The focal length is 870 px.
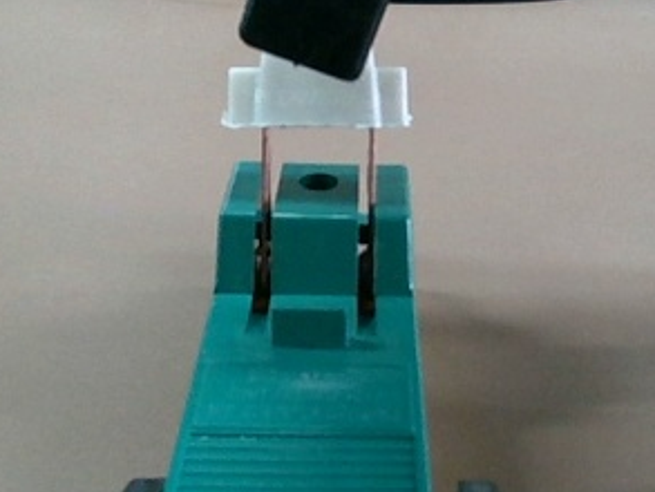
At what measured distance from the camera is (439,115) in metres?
0.365

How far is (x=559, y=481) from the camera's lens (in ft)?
0.595

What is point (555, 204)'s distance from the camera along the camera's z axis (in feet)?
0.959

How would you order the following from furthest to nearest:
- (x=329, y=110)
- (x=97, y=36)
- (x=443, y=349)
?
(x=97, y=36)
(x=443, y=349)
(x=329, y=110)

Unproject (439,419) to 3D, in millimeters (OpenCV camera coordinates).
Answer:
(26, 40, 200)

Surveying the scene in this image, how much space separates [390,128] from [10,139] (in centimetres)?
14.8

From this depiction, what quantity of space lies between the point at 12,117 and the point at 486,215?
0.659 feet

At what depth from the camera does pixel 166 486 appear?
14.3 cm

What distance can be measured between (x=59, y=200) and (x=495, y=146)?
162 millimetres

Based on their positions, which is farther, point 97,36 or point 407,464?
point 97,36

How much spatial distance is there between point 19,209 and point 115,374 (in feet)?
0.331

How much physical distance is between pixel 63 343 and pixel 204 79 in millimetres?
200

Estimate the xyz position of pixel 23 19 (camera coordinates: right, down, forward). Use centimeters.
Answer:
(-16.7, -12.5, 48.6)

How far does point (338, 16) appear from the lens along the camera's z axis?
0.520 feet

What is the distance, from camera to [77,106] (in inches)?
14.62

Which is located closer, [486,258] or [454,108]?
[486,258]

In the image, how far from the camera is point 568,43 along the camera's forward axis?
0.452 meters

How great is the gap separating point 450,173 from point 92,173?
0.421 feet

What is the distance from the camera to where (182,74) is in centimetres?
40.6

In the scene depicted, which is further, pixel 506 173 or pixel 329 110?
pixel 506 173

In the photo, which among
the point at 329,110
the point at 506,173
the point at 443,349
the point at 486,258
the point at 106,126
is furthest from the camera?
the point at 106,126

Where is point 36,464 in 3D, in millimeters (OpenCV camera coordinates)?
(-62, 47, 190)

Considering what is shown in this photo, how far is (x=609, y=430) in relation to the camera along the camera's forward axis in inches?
7.67
